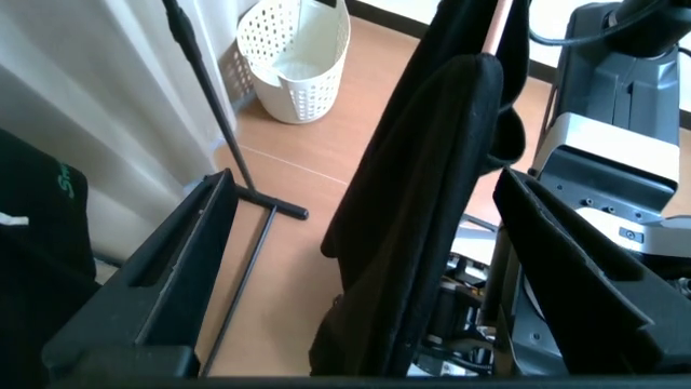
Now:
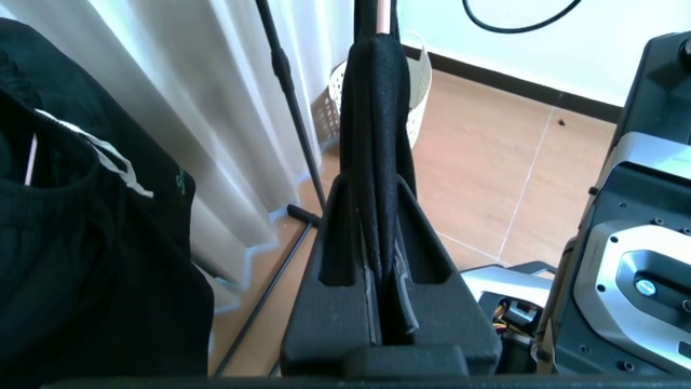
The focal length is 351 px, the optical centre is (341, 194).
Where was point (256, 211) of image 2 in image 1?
[169, 190]
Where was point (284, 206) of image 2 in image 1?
[200, 178]
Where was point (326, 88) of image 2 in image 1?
[234, 40]
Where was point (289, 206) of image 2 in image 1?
[206, 177]
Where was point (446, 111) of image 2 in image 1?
[364, 62]
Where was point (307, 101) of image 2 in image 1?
[213, 59]
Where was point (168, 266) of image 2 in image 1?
[71, 301]
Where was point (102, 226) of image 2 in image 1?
out of view
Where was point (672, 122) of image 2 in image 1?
[598, 101]
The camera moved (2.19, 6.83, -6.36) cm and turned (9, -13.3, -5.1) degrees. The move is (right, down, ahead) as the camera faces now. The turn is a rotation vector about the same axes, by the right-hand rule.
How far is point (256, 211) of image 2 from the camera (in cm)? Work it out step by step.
Match in image 1: (169, 190)
Lens distortion: small
Corrected for the turn = (169, 190) rotated by (-9, 13.3, 5.1) degrees = (259, 233)
Parallax in y = 233 − 211 = 22 px
Pixels from centre = 233 − 194 = 39 px
Depth = (focal length × move down − pixels from centre × move ahead) ÷ parallax = (351 × 6.83 − 39 × (-6.36)) ÷ 22 = (2397.33 − (-248.04)) ÷ 22 = 2645.37 ÷ 22 = 120.2 cm
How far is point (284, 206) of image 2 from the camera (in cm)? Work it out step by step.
Match in image 1: (200, 178)
Lens distortion: small
Corrected for the turn = (200, 178) rotated by (-9, 13.3, 5.1) degrees = (287, 224)
Parallax in y = 224 − 206 = 18 px
Pixels from centre = 224 − 194 = 30 px
Depth = (focal length × move down − pixels from centre × move ahead) ÷ parallax = (351 × 6.83 − 30 × (-6.36)) ÷ 18 = (2397.33 − (-190.8)) ÷ 18 = 2588.13 ÷ 18 = 143.8 cm
